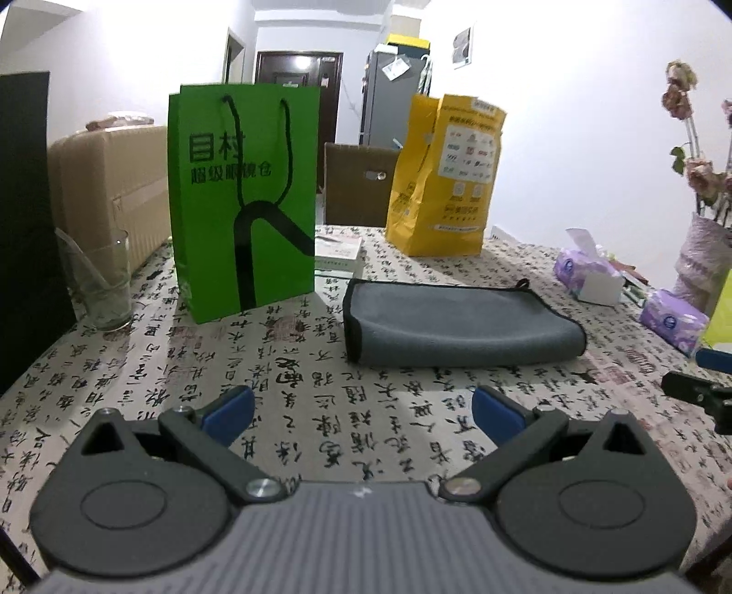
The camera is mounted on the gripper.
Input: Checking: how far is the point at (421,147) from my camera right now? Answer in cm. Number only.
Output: 59.4
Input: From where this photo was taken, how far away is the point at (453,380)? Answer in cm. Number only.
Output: 33.3
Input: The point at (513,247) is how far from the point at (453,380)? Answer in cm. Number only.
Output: 59.0
